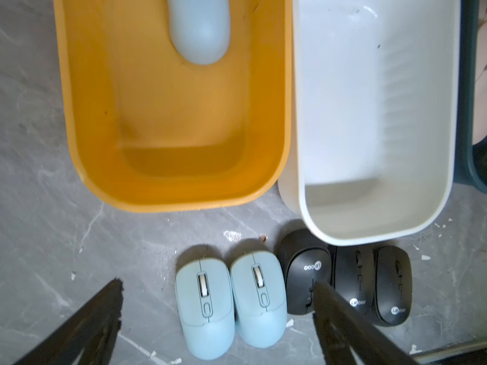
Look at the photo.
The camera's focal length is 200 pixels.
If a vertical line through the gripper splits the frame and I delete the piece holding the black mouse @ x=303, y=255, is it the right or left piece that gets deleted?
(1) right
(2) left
1
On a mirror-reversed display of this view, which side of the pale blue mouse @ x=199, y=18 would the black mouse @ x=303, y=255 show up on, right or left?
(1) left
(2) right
1
